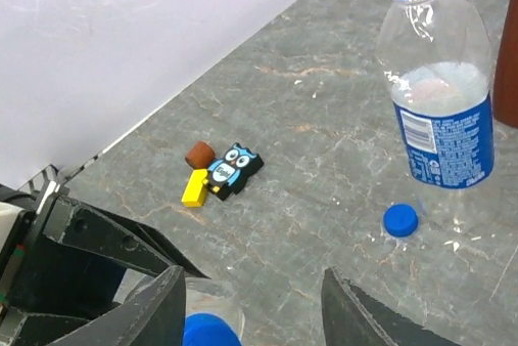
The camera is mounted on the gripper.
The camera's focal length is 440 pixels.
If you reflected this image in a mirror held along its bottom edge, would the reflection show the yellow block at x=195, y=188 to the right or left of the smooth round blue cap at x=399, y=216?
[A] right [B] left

B

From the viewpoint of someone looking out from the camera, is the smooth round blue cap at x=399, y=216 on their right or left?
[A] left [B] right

B

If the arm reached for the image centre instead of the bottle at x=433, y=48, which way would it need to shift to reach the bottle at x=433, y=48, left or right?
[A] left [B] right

B

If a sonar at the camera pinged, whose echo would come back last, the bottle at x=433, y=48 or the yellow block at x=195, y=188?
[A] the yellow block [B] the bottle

A

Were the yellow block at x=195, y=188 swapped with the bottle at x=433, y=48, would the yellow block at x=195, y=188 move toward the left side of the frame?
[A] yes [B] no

B

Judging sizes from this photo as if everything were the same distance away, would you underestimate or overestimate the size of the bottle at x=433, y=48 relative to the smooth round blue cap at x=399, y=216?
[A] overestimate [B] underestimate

A

